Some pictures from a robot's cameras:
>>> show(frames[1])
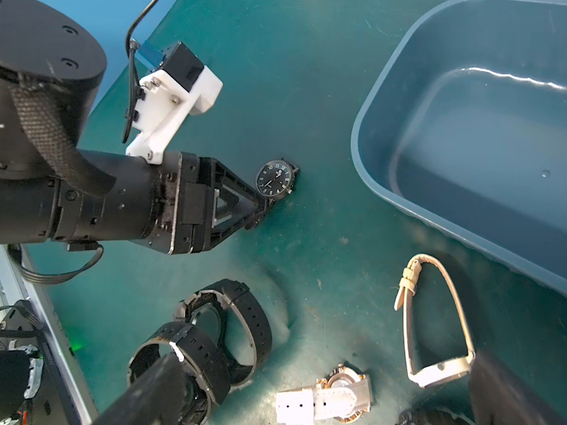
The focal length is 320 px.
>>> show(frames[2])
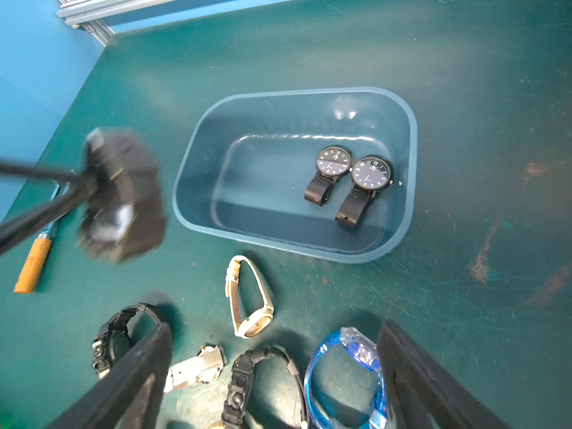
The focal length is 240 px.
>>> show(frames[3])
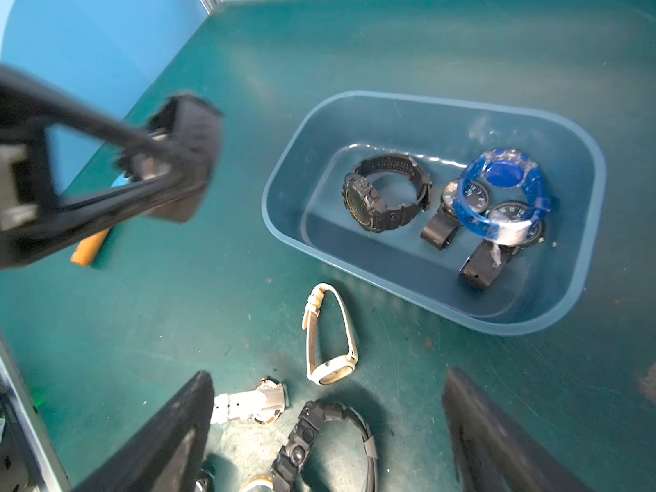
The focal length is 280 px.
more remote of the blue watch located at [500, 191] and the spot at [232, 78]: The spot at [232, 78].
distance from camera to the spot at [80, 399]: 31.6 cm.
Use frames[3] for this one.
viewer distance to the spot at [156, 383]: 29.6 cm.
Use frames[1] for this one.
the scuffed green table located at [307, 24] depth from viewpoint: 39.2 cm.
